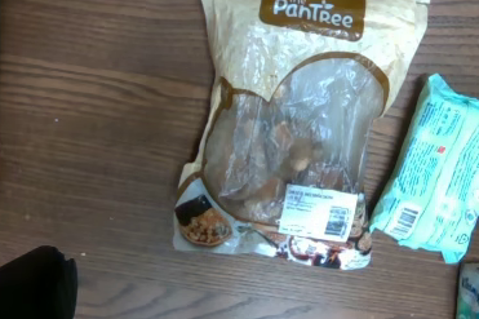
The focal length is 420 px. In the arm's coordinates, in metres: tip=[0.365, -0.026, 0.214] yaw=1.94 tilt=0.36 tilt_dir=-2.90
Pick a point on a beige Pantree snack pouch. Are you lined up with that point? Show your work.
Beige Pantree snack pouch: at (316, 17)
Spot straight below the gripper: (256, 143)
Error right in the picture: about 0.039 m
Error up in the picture: about 0.085 m
Picture right, in the arm's axes = (cos(yaw), sin(yaw)) = (cos(1.94), sin(1.94)) = (-0.361, 0.933)
Picture up, in the arm's axes = (-sin(yaw), cos(yaw)) = (-0.933, -0.361)
Move = error right * picture right + error up * picture up = 0.039 * (-0.361, 0.933) + 0.085 * (-0.933, -0.361) = (-0.093, 0.006) m
Target = tip + move = (0.365, -0.026) + (-0.093, 0.006) = (0.272, -0.020) m
Length of the move = sqrt((-0.093)^2 + 0.006^2) = 0.093 m
Lined up (within 0.02 m)? 0.093 >= 0.02, so no
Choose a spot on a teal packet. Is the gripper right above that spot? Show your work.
Teal packet: at (464, 129)
Spot straight below the gripper: (256, 143)
Error right in the picture: about 0.145 m
Error up in the picture: about 0.011 m
Picture right, in the arm's axes = (cos(yaw), sin(yaw)) = (cos(1.94), sin(1.94)) = (-0.361, 0.933)
Picture up, in the arm's axes = (-sin(yaw), cos(yaw)) = (-0.933, -0.361)
Move = error right * picture right + error up * picture up = 0.145 * (-0.361, 0.933) + 0.011 * (-0.933, -0.361) = (-0.063, 0.131) m
Target = tip + move = (0.365, -0.026) + (-0.063, 0.131) = (0.302, 0.105) m
Length of the move = sqrt((-0.063)^2 + 0.131^2) = 0.145 m
Lined up (within 0.02 m)? 0.145 >= 0.02, so no
